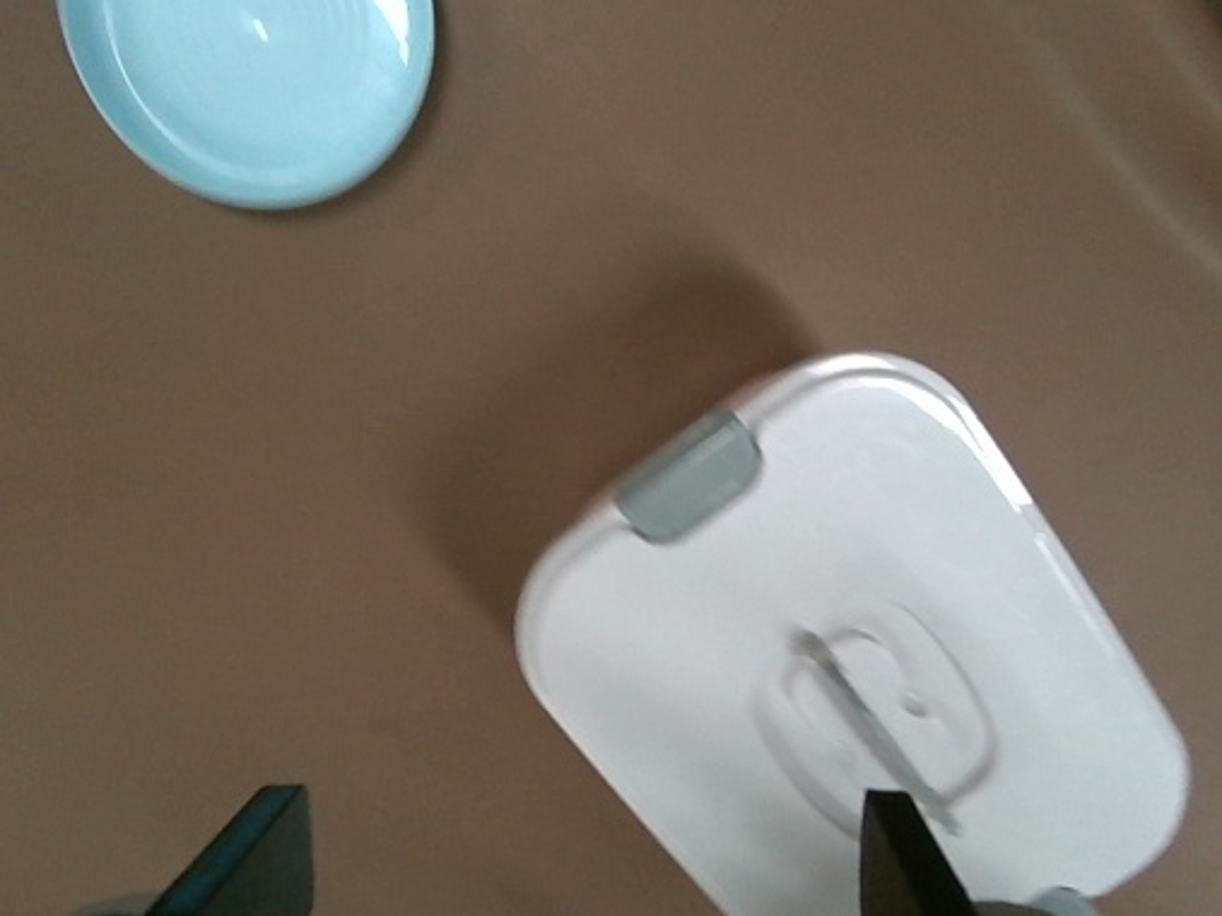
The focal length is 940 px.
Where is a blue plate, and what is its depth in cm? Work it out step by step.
Pixel: (247, 44)
Endpoints: (71, 55), (435, 55)
Size in pixels = 435 − 71 = 364 px
True size ≈ 18.4 cm
Distance = focal length × true size ÷ size in pixels = 940 × 18.4 ÷ 364 = 47.5 cm
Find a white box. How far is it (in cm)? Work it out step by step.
Pixel: (878, 623)
Endpoints: (644, 825), (1067, 551)
Size in pixels = √((1067 − 644)² + (825 − 551)²) = 504 px
True size ≈ 24.0 cm
Distance = focal length × true size ÷ size in pixels = 940 × 24.0 ÷ 504 = 44.8 cm
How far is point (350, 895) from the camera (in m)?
0.63
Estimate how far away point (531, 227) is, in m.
0.53
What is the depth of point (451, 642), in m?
0.59
